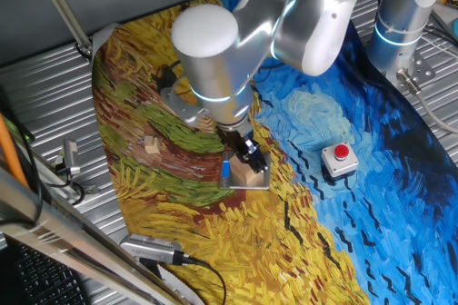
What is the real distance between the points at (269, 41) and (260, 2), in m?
0.059
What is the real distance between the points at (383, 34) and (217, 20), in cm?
62.6
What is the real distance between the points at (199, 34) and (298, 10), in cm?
15.7
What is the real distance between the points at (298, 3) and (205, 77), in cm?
17.7
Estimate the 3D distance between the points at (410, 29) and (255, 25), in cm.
54.9
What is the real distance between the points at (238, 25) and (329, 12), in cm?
13.3
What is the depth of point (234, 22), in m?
0.588
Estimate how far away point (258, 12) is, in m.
0.622
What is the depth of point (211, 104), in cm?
70.1
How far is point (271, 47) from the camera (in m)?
0.655
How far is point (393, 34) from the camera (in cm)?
105.6
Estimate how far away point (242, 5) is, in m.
0.624
